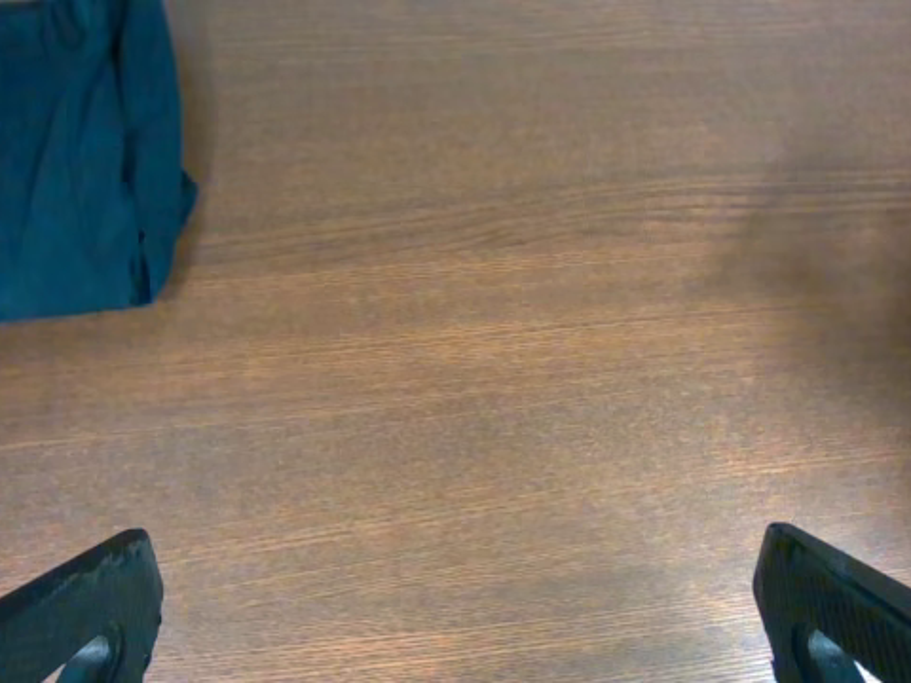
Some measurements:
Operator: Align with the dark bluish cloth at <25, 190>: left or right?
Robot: Left.
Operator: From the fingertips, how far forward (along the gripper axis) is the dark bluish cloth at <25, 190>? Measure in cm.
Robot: About 29 cm along the axis.
